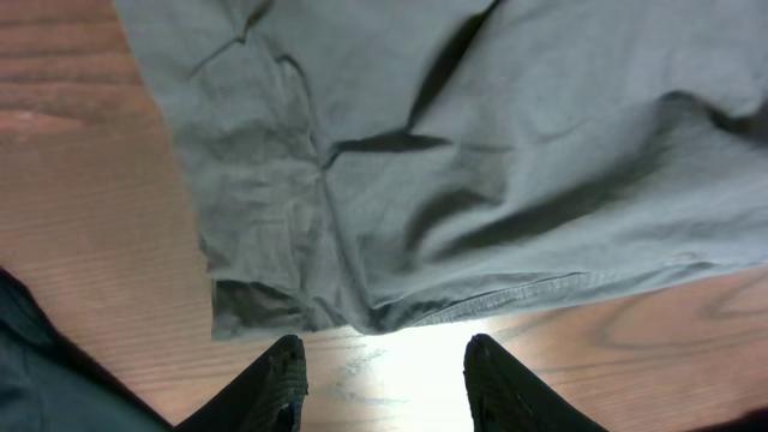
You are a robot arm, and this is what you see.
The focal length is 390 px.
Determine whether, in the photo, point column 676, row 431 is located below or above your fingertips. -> below
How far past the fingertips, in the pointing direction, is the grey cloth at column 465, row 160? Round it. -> about 14 cm
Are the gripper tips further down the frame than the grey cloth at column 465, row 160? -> yes
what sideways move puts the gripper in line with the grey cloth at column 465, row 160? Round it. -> 5 cm to the right
